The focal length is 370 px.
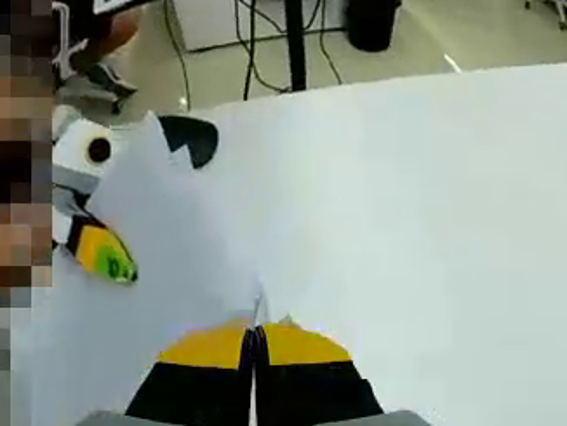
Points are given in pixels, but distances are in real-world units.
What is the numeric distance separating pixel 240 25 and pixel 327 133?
5.174ft

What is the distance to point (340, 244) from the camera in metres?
0.32

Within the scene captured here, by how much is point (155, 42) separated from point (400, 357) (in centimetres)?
214.0

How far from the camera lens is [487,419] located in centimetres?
22.6

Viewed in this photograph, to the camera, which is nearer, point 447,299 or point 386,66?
point 447,299

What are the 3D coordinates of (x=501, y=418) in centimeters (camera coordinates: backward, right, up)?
(-22.5, 17.9, -17.4)

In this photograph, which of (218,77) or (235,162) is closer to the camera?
(235,162)

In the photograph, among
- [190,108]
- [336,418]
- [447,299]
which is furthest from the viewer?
[190,108]

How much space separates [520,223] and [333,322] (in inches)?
8.55

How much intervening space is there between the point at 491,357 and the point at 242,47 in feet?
6.14

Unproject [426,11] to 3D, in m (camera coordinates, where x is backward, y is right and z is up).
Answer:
(-1.974, 0.965, 1.261)

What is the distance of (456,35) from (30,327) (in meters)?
2.30

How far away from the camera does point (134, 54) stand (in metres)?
1.84

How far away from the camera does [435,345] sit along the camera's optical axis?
26.7cm

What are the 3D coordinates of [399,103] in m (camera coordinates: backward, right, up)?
(-0.414, 0.142, 0.129)

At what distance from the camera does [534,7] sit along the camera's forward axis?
208.2 cm

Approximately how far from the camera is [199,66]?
1727 mm

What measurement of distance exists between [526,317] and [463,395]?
0.09 m

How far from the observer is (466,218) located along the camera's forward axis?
1.072 ft

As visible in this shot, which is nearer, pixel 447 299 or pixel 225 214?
pixel 447 299

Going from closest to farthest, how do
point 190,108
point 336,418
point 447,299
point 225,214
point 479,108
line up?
point 336,418 → point 447,299 → point 225,214 → point 479,108 → point 190,108

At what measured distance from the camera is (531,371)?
0.24 meters

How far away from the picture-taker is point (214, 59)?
1753 millimetres
